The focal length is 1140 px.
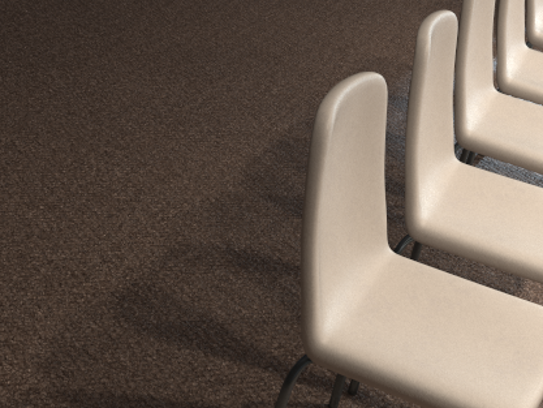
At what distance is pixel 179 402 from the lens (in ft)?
8.92

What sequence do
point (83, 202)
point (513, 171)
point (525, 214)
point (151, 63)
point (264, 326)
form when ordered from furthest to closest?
point (151, 63)
point (513, 171)
point (83, 202)
point (264, 326)
point (525, 214)

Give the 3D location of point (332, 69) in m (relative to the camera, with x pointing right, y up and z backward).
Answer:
(0.26, 0.57, -4.81)

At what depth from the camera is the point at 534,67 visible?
3889 millimetres

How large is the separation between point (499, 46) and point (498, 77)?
11cm

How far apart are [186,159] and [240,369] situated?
3.68 ft

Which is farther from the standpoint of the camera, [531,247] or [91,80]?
[91,80]

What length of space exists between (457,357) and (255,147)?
188 centimetres

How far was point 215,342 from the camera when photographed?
295cm

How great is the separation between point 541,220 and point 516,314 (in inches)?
20.2

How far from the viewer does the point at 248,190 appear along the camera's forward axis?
370 centimetres

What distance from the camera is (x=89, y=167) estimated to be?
12.0ft

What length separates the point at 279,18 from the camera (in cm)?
528

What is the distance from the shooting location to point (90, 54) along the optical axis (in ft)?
14.7

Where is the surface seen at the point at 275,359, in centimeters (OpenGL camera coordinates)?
(1, -38, -292)

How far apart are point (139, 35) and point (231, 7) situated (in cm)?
68

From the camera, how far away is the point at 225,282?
320cm

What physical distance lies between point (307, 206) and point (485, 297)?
542 millimetres

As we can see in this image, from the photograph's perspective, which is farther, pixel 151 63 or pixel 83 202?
pixel 151 63

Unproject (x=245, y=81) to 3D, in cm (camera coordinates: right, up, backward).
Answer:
(-10, 48, -452)

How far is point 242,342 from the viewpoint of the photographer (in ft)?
9.73

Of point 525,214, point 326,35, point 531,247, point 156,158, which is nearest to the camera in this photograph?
point 531,247

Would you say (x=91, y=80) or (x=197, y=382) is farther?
(x=91, y=80)
